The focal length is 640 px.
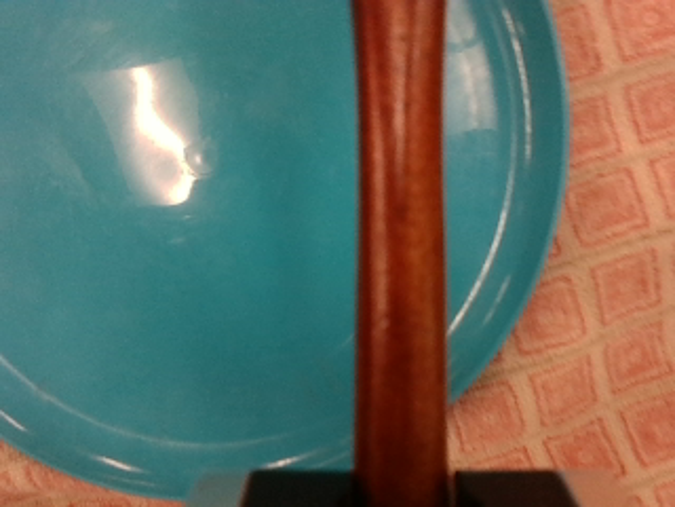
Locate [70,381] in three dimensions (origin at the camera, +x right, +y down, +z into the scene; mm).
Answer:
(-72, 33, 169)

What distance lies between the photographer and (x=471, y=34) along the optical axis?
6.14 inches

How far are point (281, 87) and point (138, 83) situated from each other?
0.116 ft

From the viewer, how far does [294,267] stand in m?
0.165

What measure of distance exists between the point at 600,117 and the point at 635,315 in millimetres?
53

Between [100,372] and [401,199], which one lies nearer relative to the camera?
[401,199]

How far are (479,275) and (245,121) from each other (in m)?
0.070

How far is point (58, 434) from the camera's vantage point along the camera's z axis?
0.553 ft

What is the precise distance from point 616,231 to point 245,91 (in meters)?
0.100

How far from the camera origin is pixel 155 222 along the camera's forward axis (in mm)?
164

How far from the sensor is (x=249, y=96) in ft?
0.525

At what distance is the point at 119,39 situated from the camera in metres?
0.159

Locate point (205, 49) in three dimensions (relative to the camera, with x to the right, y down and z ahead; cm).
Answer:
(-3.5, -5.0, 15.9)

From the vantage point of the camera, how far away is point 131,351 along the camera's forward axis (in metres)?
0.168

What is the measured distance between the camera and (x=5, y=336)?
0.168m

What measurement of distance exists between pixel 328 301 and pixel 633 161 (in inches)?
3.38

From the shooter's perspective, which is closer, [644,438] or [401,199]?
[401,199]

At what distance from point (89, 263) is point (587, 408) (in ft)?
0.447

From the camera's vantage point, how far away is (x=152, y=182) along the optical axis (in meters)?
0.163

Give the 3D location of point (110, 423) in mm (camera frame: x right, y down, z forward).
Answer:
(-62, 45, 169)
